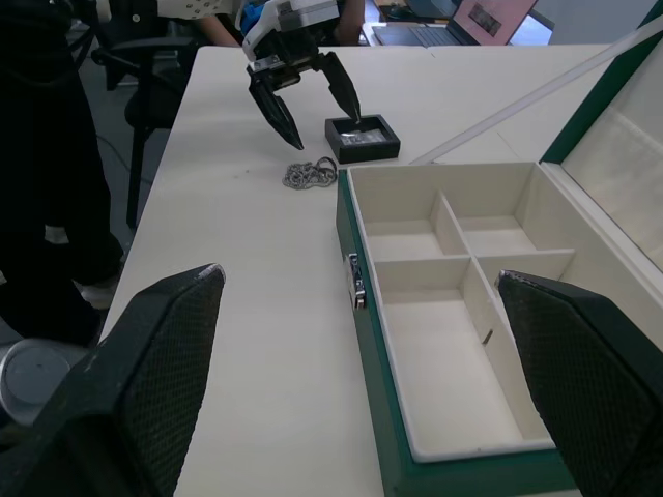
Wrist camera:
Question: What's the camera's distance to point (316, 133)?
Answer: The distance between the lens and point (316, 133) is 470 millimetres.

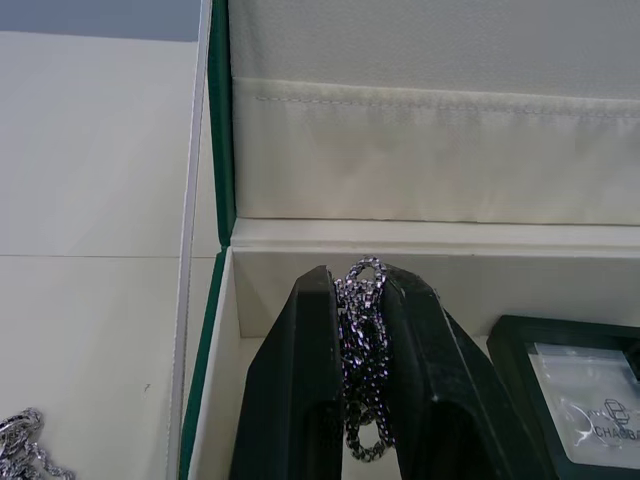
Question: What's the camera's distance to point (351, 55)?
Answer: The distance between the lens and point (351, 55) is 138 millimetres.

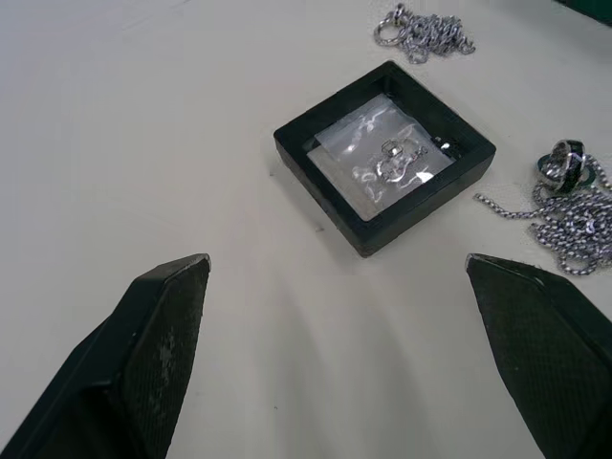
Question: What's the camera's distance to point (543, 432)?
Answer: The distance between the lens and point (543, 432) is 70 millimetres.

